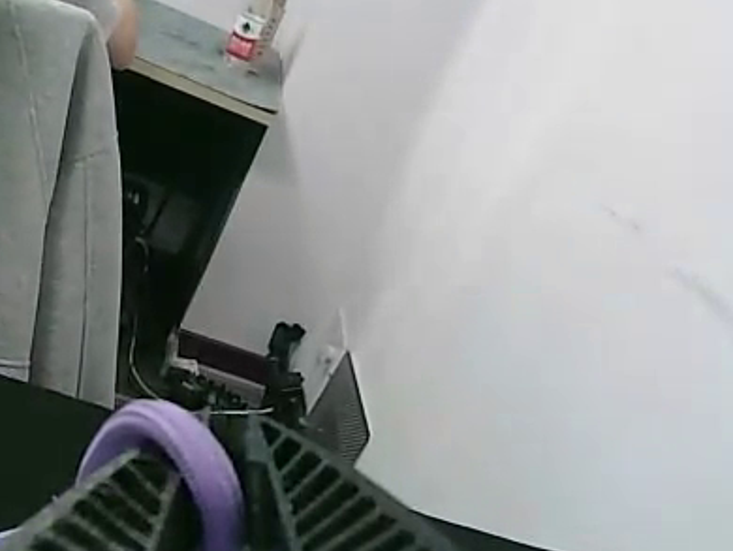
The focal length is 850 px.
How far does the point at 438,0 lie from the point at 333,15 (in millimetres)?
221

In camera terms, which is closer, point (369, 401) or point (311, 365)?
point (369, 401)

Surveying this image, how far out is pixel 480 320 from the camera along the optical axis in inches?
48.39

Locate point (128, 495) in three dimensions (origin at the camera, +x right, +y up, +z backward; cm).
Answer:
(-3.0, -2.8, -10.4)

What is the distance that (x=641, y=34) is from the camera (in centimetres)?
111.4

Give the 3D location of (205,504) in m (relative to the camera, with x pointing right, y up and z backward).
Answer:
(-0.022, -0.031, -0.112)

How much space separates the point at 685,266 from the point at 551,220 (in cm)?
28.9

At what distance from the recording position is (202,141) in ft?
6.30

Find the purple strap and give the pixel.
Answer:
(149, 437)

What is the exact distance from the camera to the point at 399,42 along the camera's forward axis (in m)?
1.81

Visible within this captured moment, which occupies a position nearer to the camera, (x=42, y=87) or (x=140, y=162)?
(x=42, y=87)

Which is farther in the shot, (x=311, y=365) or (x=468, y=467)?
(x=311, y=365)

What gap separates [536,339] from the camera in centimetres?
107.4

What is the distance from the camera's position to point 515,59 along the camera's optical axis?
57.48 inches

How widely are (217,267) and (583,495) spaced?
1.30 meters

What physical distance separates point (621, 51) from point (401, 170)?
0.70m

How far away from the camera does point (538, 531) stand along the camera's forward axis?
92.9 centimetres

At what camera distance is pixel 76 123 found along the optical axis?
0.74 metres
